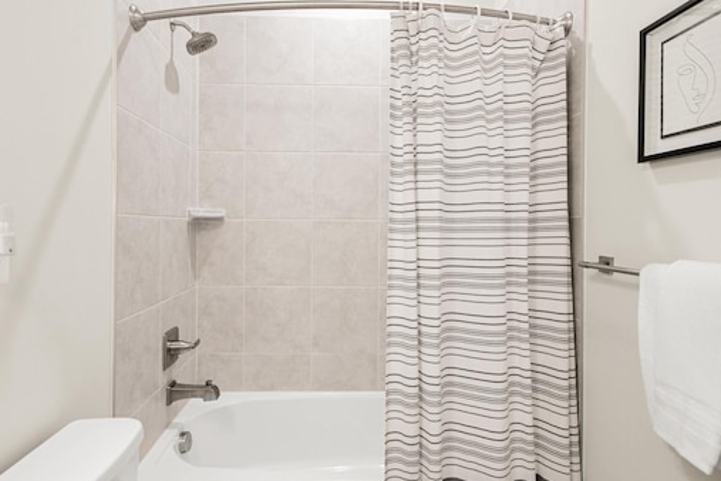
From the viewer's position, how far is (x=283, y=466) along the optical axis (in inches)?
76.6

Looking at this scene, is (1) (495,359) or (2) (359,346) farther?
(2) (359,346)

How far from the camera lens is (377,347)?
204 centimetres

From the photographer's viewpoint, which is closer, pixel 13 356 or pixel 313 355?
pixel 13 356

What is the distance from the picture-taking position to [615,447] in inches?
45.5

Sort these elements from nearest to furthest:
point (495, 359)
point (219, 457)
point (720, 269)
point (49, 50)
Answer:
point (720, 269)
point (49, 50)
point (495, 359)
point (219, 457)

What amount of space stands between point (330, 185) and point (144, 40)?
93cm

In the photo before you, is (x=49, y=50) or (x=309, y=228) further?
(x=309, y=228)

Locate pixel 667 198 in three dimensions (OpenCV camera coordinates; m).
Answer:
(0.71, -0.10, 0.96)

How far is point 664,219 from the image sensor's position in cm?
97

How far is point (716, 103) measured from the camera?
2.66ft

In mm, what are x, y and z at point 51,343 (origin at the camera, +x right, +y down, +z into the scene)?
(-693, 231, 954)

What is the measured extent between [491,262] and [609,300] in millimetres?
336

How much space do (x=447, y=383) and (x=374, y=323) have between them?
807mm

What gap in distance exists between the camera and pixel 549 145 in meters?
1.29

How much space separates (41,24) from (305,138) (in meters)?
1.18

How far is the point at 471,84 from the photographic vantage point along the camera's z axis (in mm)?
1236

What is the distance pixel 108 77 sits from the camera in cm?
118

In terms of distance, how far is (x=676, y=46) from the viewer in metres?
0.91

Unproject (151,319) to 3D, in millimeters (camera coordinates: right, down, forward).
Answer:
(-735, 277, 1488)

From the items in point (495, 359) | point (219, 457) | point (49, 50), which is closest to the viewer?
point (49, 50)

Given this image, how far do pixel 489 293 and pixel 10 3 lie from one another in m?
1.28

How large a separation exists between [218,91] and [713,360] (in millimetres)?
2024
